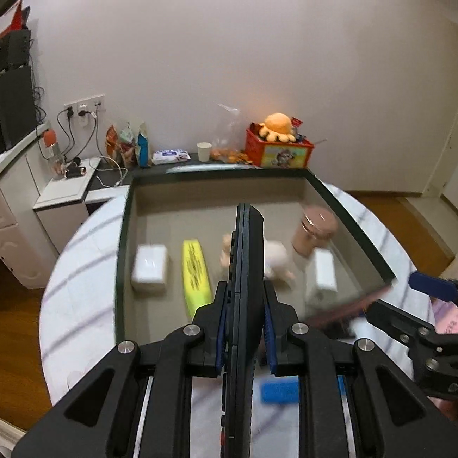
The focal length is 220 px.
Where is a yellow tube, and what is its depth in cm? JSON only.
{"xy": [197, 275], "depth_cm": 22.2}
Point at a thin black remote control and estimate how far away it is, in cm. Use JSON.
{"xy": [248, 247], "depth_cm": 11.0}
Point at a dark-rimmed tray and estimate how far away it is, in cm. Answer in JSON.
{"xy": [350, 229], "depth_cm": 26.9}
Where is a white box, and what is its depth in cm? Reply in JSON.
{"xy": [151, 268], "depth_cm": 21.2}
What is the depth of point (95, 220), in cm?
27.8
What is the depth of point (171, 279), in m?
0.23
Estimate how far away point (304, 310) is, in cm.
22.3
